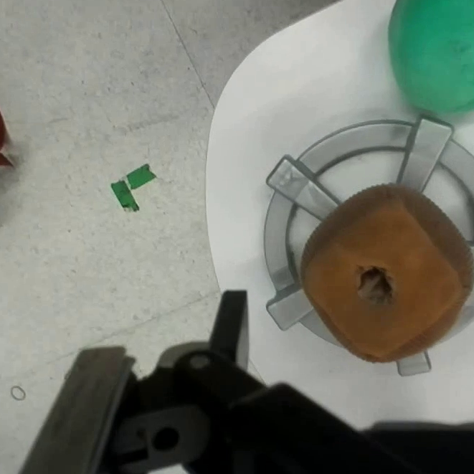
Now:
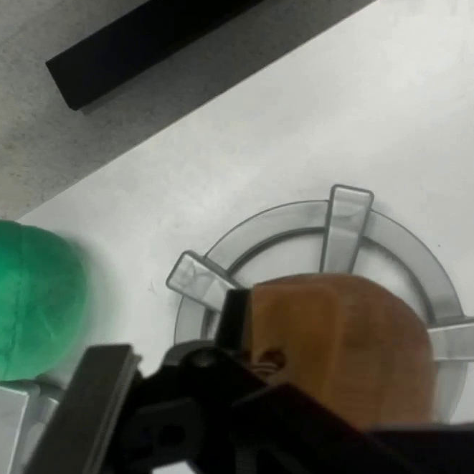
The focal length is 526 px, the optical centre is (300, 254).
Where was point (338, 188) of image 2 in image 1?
out of view
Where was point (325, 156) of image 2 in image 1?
out of view
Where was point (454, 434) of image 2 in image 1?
on the gripper
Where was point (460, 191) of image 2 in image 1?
out of view
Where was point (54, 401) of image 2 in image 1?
[452, 143]
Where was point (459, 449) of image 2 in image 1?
on the gripper
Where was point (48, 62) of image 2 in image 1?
out of view
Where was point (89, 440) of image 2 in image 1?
on the gripper
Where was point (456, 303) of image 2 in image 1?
out of view
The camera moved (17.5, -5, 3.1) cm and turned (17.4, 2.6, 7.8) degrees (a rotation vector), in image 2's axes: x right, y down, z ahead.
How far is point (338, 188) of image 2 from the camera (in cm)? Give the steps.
Match in image 1: out of view, so can't triangulate
Depth ~ 22.5 cm
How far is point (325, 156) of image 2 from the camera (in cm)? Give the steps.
Match in image 1: out of view, so can't triangulate
Depth ~ 24.6 cm
